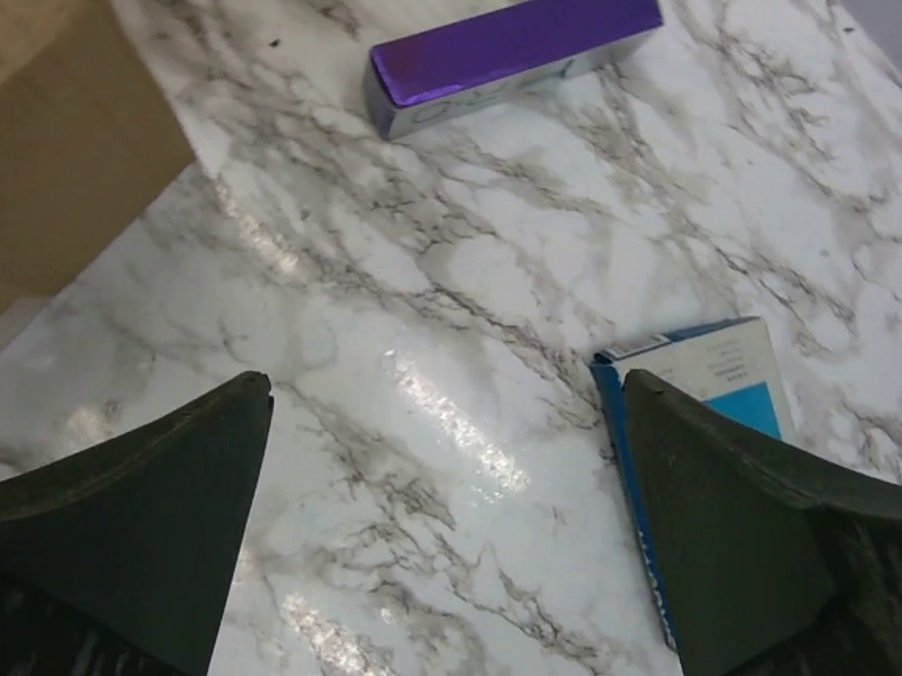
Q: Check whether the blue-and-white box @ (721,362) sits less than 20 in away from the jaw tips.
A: yes
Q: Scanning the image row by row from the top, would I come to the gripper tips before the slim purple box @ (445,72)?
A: no
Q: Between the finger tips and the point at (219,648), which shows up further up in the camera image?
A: the finger tips
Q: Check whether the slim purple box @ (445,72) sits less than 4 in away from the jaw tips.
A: no
